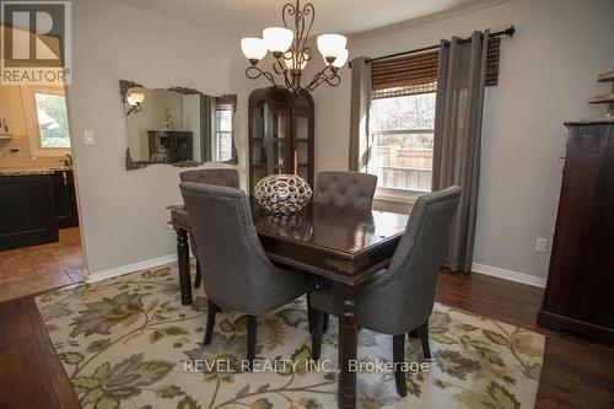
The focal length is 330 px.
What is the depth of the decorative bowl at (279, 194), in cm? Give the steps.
Opposite edges: (253, 194), (312, 194)
True span: about 35.7 cm
Span in pixels = 312 - 253 = 59 px
Depth = focal length * true span / span in pixels = 330 * 35.7 / 59 = 199.7 cm
